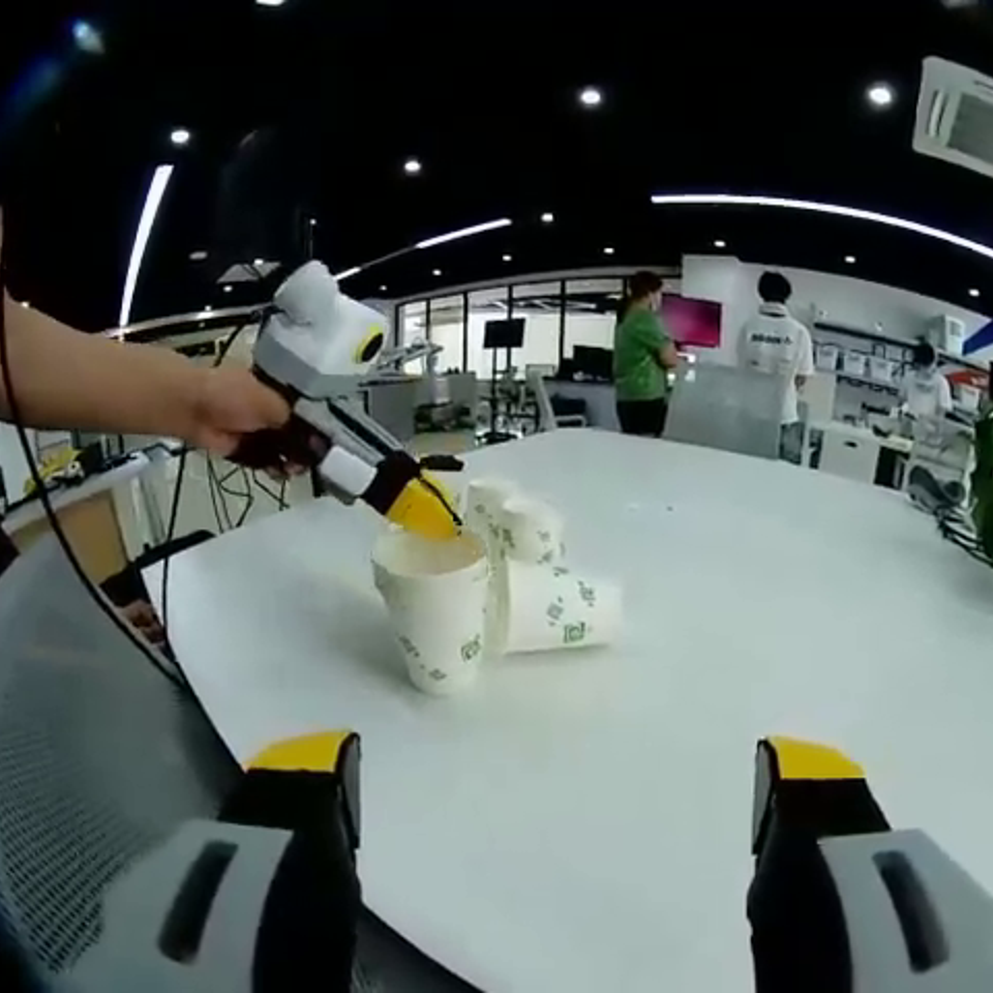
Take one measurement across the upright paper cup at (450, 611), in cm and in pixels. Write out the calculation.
True size ≈ 5.8 cm
Edge pixels: (387, 611), (485, 611)
Size in pixels = 485 − 387 = 98 px
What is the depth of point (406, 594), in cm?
23.2
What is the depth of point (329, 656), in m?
0.292
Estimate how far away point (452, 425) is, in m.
4.893
